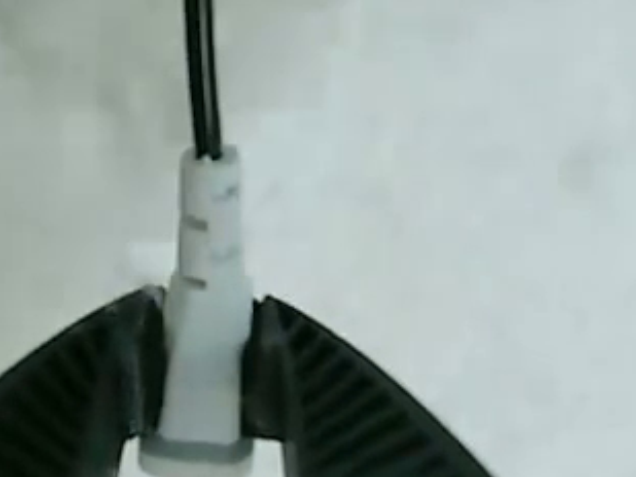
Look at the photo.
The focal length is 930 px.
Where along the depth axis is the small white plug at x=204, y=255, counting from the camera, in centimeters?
Its depth is about 13.0 centimeters.

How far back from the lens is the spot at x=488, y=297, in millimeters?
I'd estimate 161 millimeters.

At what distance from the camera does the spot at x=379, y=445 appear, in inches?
The spot at x=379, y=445 sits about 4.1 inches away.

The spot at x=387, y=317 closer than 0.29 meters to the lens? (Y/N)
Y

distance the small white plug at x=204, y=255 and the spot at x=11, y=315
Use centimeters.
roughly 4.7 centimeters

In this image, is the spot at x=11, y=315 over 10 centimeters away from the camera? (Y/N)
Y

